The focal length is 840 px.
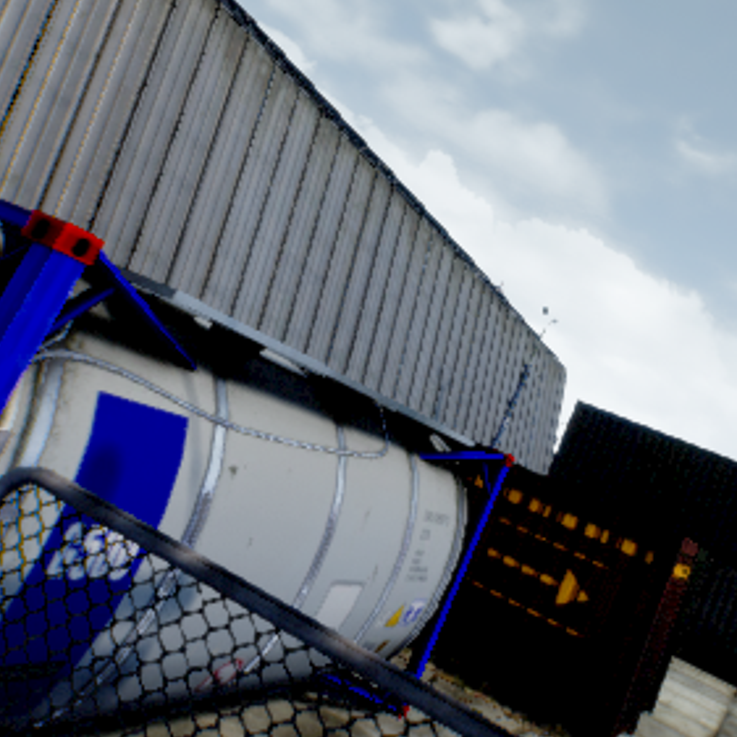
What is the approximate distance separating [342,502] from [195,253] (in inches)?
722

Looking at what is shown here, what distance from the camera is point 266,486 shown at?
20.2 ft

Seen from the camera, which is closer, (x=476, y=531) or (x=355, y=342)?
(x=476, y=531)

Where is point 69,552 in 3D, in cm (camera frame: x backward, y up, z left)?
(-479, -91, 147)

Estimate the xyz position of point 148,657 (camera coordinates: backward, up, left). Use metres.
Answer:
(-5.80, -1.75, 1.29)

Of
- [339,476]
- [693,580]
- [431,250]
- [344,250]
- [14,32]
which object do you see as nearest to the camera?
[339,476]

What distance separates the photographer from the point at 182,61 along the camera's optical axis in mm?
22741

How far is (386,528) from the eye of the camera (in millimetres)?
7889

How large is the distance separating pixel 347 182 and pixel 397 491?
2395cm

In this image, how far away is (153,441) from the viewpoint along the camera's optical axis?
513 centimetres

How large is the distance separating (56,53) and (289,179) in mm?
9186

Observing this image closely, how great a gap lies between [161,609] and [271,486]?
1037 mm

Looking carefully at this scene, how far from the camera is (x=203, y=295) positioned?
24767 mm

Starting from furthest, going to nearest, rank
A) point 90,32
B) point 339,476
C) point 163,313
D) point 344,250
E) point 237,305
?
1. point 344,250
2. point 237,305
3. point 90,32
4. point 339,476
5. point 163,313

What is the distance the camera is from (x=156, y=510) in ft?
17.2

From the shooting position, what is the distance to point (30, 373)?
172 inches

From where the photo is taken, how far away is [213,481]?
5.64m

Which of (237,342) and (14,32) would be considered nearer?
(237,342)

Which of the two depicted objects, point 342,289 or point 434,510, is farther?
point 342,289

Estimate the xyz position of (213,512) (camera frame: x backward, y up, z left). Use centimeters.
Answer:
(-569, -88, 91)

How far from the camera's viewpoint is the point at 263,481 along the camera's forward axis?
6105 mm

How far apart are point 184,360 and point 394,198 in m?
29.3

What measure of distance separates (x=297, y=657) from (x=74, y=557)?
10.6ft
